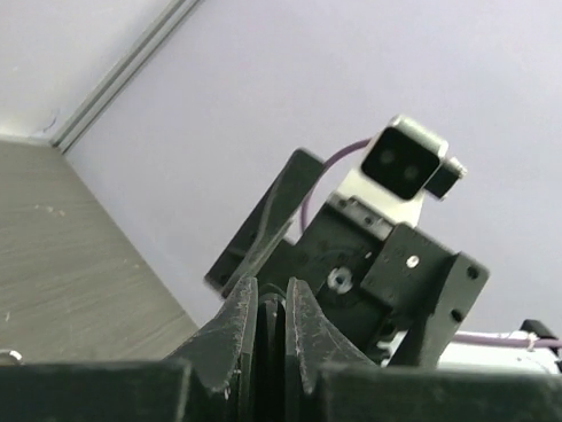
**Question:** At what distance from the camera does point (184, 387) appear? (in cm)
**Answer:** about 3.4 cm

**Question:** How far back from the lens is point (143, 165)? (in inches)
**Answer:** about 34.3 in

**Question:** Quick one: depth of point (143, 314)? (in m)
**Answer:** about 0.703 m

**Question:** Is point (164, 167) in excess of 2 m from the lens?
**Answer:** no

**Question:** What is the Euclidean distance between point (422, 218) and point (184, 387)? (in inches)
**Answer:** about 29.9 in

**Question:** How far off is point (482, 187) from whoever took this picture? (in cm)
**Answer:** about 73.3 cm

